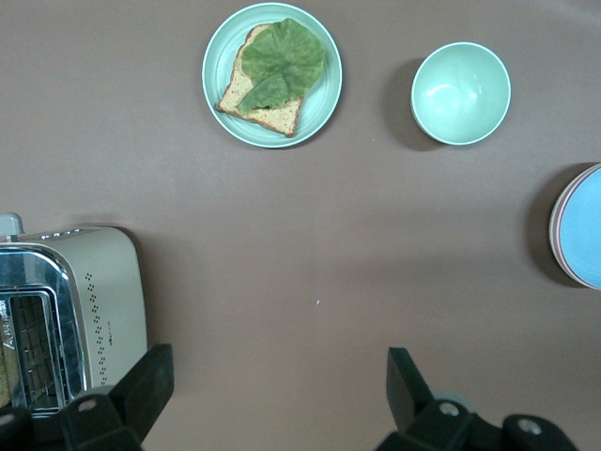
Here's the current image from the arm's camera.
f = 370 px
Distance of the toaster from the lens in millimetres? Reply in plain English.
The camera is separated from the toaster by 399 mm.
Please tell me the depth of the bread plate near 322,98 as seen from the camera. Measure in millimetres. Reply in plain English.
From the lens, the bread plate near 322,98 is about 529 mm away.
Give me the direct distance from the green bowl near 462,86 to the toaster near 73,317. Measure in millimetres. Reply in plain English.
A straight line from the green bowl near 462,86 to the toaster near 73,317 would be 585 mm long.
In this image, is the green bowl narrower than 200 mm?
yes
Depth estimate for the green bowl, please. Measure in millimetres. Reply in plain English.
The camera sees the green bowl at a depth of 523 mm.
